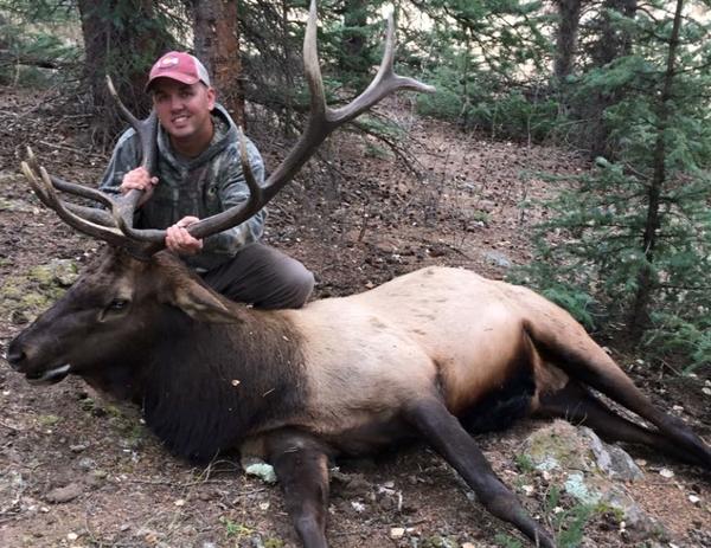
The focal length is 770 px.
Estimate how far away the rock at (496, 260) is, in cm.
744.5
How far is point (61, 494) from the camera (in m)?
3.627
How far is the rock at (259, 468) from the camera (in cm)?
399.1
